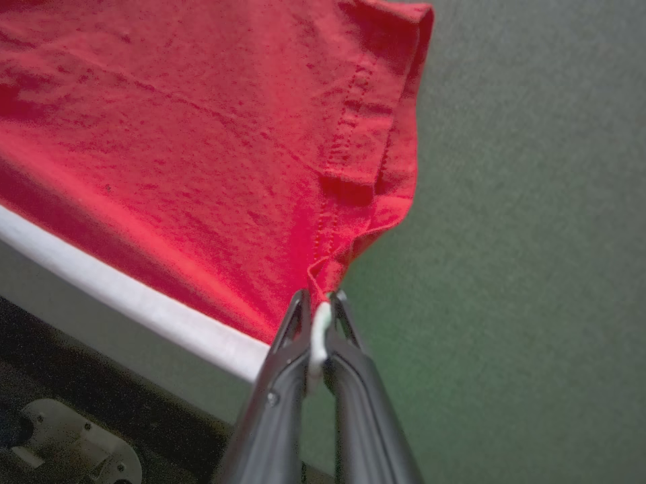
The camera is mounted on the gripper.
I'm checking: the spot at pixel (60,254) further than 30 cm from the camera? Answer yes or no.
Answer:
No
